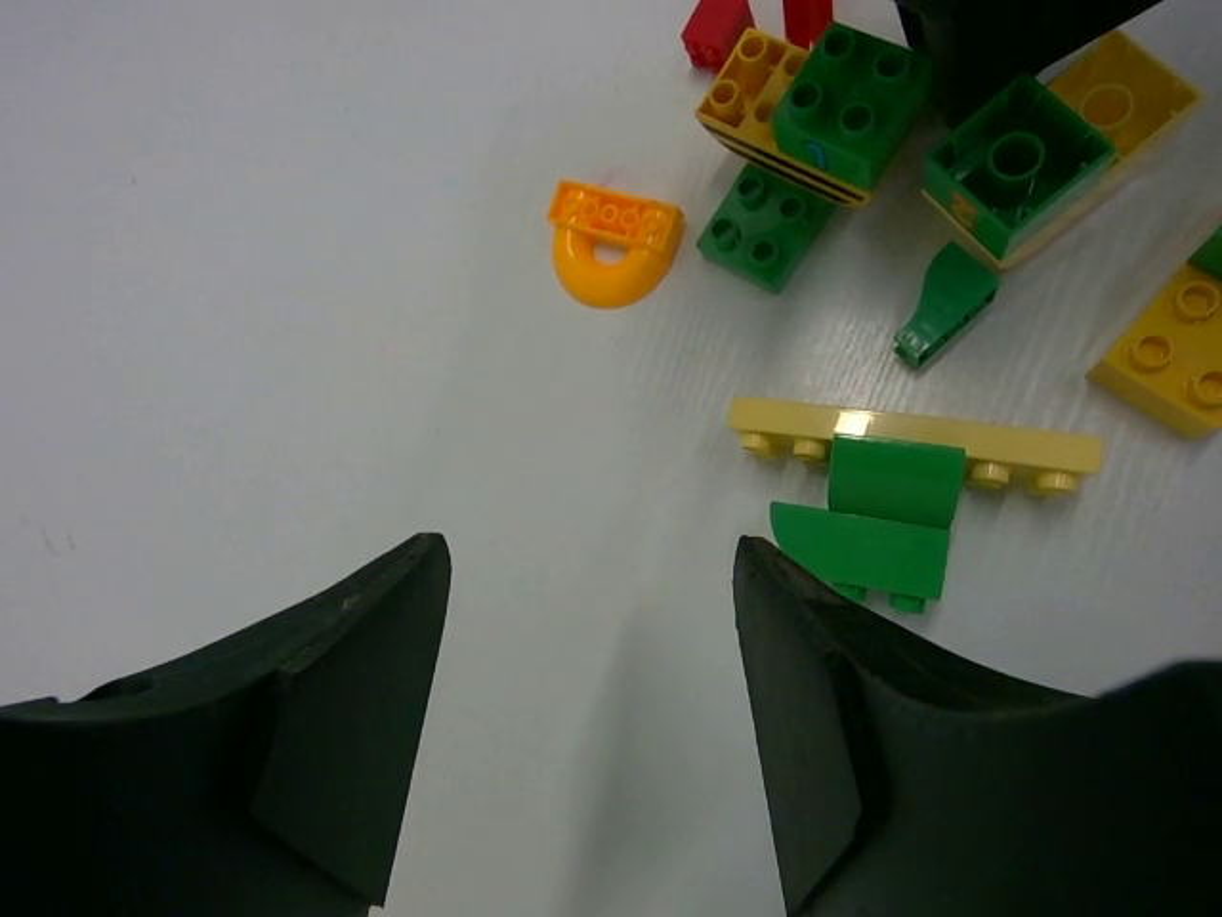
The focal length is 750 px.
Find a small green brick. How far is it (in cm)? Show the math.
Location: (957, 291)
Edges: (894, 347), (978, 264)
Apparent span = √((978 - 894)² + (347 - 264)²) = 118 px
Physical span ≈ 3.2 cm
Distance from the camera = focal length × physical span / apparent span = 750 × 3.2 / 118 = 20.3 cm
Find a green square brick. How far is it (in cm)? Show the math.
Location: (1024, 157)
Edges: (973, 116), (1059, 211)
Apparent span = √((1059 - 973)² + (211 - 116)²) = 128 px
Physical span ≈ 3.3 cm
Distance from the camera = focal length × physical span / apparent span = 750 × 3.3 / 128 = 19.3 cm
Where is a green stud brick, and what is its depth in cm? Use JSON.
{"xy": [766, 224], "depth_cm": 24.4}
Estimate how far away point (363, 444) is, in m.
0.298
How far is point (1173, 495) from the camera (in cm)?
20.2
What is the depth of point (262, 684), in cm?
7.7
